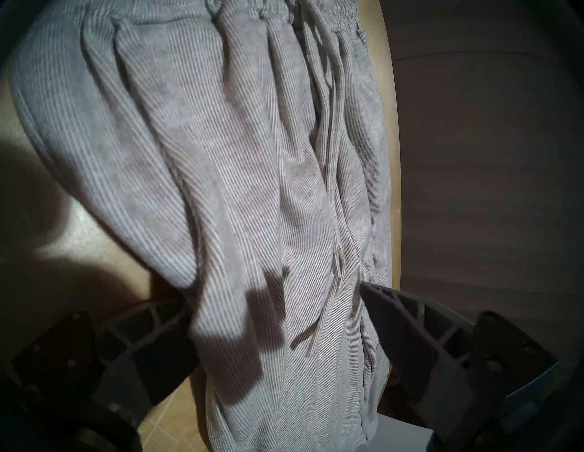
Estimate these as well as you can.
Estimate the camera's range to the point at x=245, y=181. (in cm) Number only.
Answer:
11.0
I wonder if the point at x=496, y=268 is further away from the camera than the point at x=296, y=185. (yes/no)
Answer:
yes
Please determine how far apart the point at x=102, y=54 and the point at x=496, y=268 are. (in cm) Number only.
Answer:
134.1
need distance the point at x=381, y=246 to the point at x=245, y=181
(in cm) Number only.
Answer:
27.1
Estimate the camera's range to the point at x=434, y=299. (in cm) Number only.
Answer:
113.9
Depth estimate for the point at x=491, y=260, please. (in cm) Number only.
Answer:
87.9
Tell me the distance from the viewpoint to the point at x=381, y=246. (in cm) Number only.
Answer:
32.3
